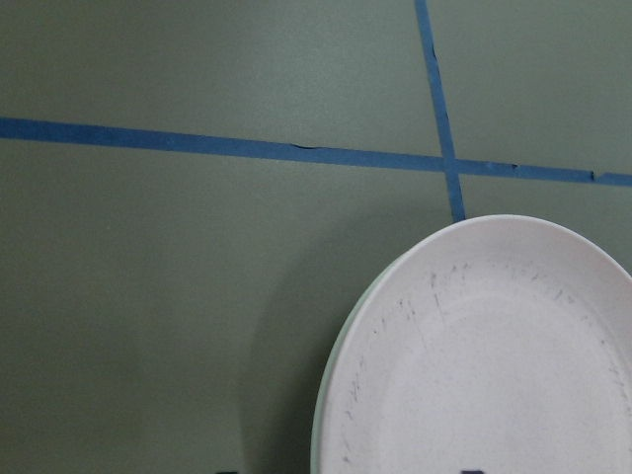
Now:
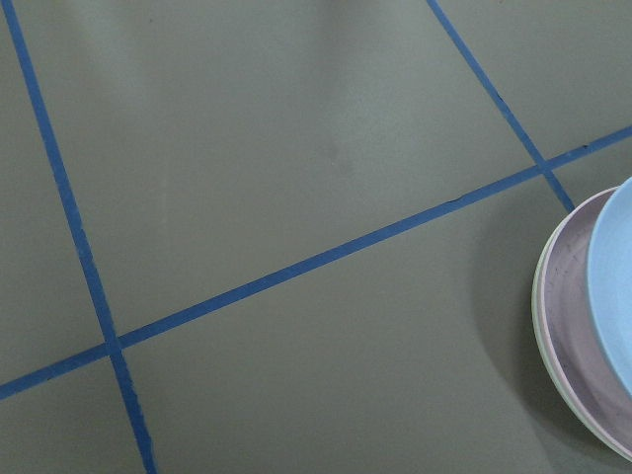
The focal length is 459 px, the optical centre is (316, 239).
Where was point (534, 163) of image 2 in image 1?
[440, 155]
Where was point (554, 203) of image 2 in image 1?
[442, 216]
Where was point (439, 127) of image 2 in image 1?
[334, 45]
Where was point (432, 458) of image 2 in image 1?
out of view
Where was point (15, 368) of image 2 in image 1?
out of view
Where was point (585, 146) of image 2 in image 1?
[513, 167]
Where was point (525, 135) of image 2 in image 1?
[444, 115]
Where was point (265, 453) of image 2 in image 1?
out of view
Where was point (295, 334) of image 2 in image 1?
out of view
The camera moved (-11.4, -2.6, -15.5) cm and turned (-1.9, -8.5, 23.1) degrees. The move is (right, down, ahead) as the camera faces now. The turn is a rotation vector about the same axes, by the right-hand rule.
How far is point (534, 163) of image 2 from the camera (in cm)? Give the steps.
Match in image 1: (440, 155)
Lens distortion: small
Corrected for the turn = (440, 155) rotated by (1.9, 8.5, -23.1) degrees = (467, 77)
Disparity in y = 77 - 163 = -86 px
Pixels from centre = 77 - 239 = -162 px
Depth = (focal length × move down - pixels from centre × move ahead) / disparity = (459 × (-2.6) - (-162) × (-15.5)) / (-86) = (-1193.4 - 2511) / (-86) = -3704.4 / (-86) = 43.1 cm
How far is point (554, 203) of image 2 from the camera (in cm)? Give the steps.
Match in image 1: (442, 216)
Lens distortion: small
Corrected for the turn = (442, 216) rotated by (1.9, 8.5, -23.1) degrees = (494, 135)
Disparity in y = 135 - 203 = -68 px
Pixels from centre = 135 - 239 = -104 px
Depth = (focal length × move down - pixels from centre × move ahead) / disparity = (459 × (-2.6) - (-104) × (-15.5)) / (-68) = (-1193.4 - 1612) / (-68) = -2805.4 / (-68) = 41.3 cm
